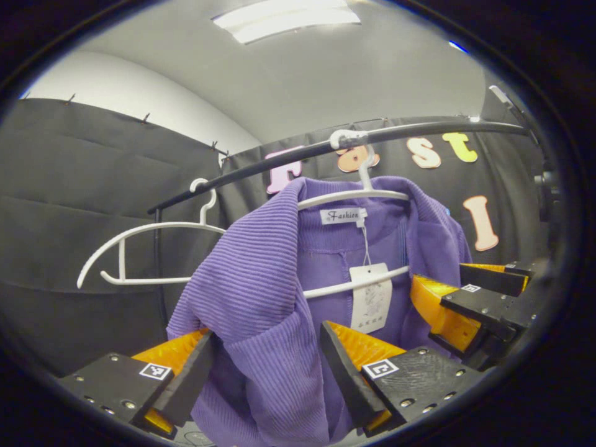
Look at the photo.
| sensor-to-paper tag seen at 371,298 distance (inches) | 7.3 |
| estimated depth of the black rail seen at 262,169 (inches) | 10.7 |
| camera-to-purple ribbed cardigan seen at 262,279 distance (inches) | 4.6 |
| distance from the spot at 357,135 to the black rail seen at 262,169 (inches) | 5.6 |
| lens-to-spot at 153,135 distance (inches) | 33.5 |
| the spot at 357,135 compared to the spot at 117,152, nearer | spot at 357,135 |
| the spot at 151,152 rearward offset from the spot at 124,169 (inches) | 6.2 |
| spatial distance the purple ribbed cardigan seen at 262,279 to the paper tag seen at 371,298 (inches) | 5.1 |
